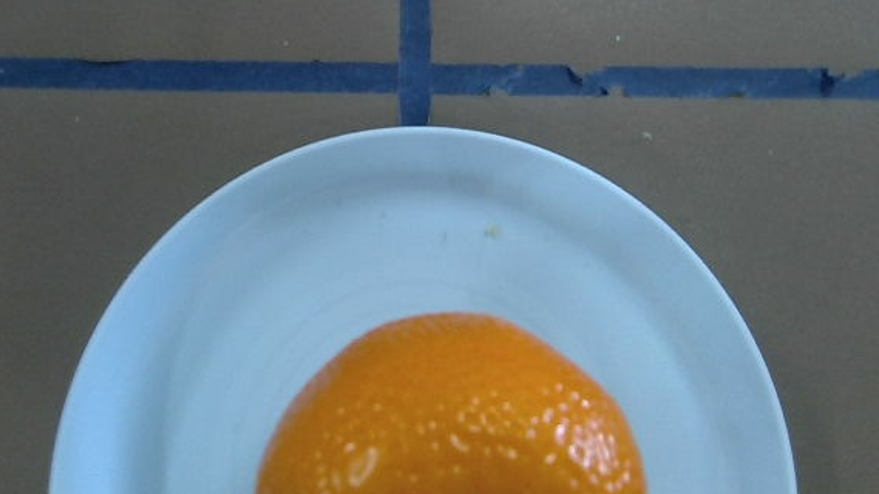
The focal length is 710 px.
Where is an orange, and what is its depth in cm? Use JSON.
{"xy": [456, 425], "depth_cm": 15.1}
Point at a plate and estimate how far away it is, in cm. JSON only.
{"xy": [352, 240], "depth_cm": 20.3}
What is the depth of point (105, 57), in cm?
21.8
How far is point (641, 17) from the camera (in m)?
0.222
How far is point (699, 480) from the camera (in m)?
0.194
